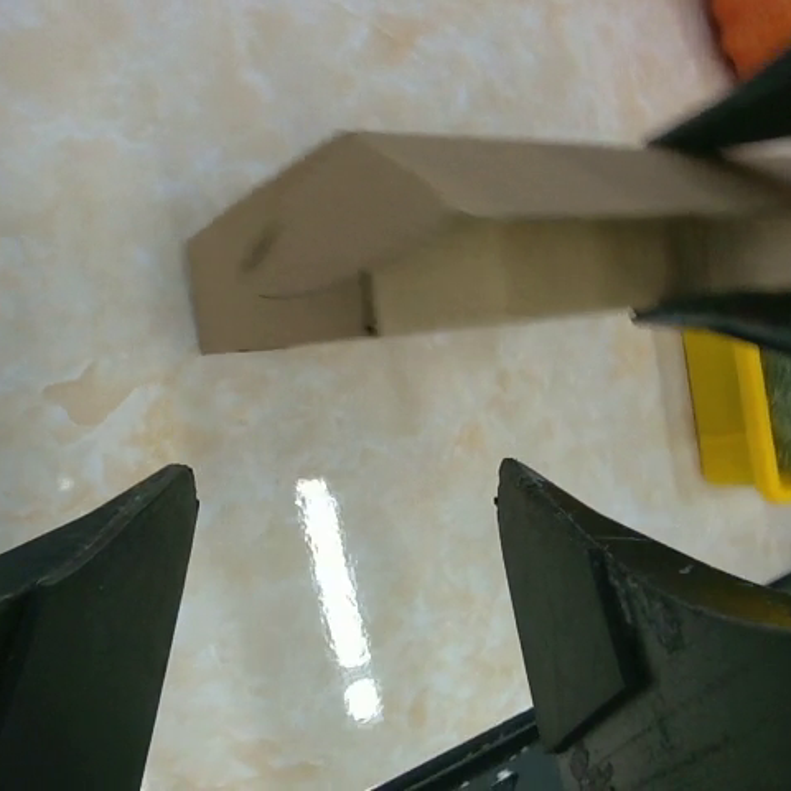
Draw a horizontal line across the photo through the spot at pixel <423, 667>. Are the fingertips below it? No.
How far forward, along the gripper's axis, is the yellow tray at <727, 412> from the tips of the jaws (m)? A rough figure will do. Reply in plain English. Measured along the approach axis, the fingertips are short of the yellow tray at <727, 412> by 0.22 metres.
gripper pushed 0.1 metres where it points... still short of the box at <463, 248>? No
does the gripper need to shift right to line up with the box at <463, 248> Yes
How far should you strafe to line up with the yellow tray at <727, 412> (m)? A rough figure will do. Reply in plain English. The lateral move that lines the hand up with the yellow tray at <727, 412> is 0.29 metres right.
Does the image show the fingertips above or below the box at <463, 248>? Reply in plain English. The fingertips appear below the box at <463, 248> in the image.
